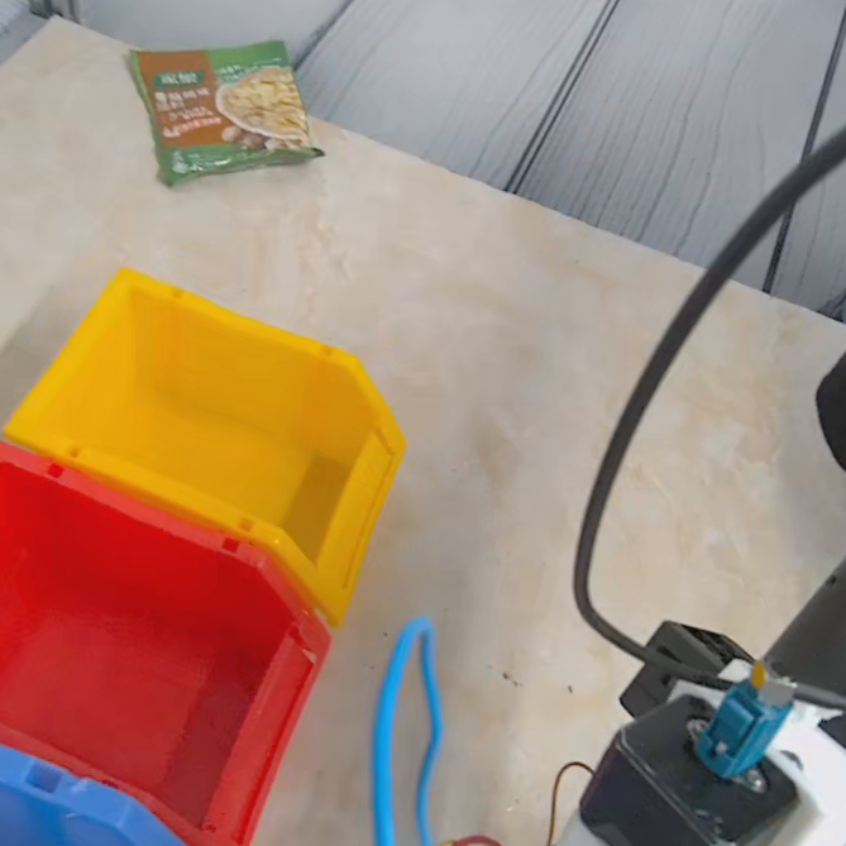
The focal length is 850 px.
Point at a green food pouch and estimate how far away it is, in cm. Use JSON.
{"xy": [229, 116], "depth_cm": 65.0}
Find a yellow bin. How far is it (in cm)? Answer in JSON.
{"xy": [186, 401], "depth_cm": 49.0}
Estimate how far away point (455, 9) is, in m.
0.649
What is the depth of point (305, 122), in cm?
65.8
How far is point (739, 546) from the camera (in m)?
0.533
